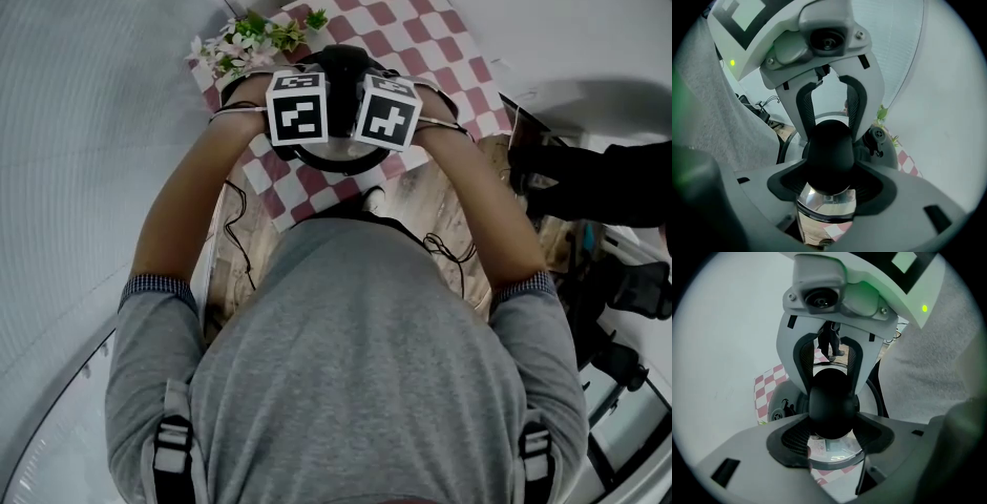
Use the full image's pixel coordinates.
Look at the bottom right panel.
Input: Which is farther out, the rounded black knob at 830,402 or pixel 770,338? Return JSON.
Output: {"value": "pixel 770,338"}
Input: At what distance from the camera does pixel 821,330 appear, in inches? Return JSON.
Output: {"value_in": 2.9}
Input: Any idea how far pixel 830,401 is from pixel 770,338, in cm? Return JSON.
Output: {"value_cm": 77.8}
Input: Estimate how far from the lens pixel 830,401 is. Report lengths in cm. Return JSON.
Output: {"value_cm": 8.8}
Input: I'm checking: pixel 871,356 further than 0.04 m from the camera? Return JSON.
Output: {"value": true}
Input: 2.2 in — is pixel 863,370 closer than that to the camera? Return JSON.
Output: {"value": false}
